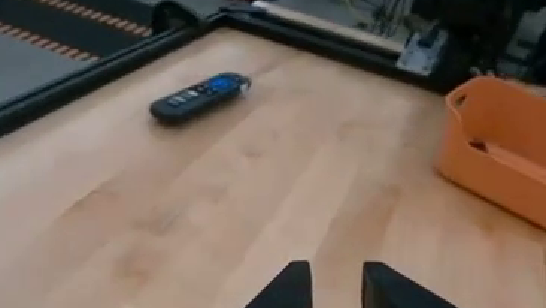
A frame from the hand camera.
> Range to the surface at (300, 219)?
roughly 41.0 centimeters
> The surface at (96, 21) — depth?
roughly 286.9 centimeters
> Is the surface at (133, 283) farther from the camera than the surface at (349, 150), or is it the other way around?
the surface at (349, 150)
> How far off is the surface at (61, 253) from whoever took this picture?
roughly 33.7 centimeters
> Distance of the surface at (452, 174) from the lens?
roughly 48.2 centimeters
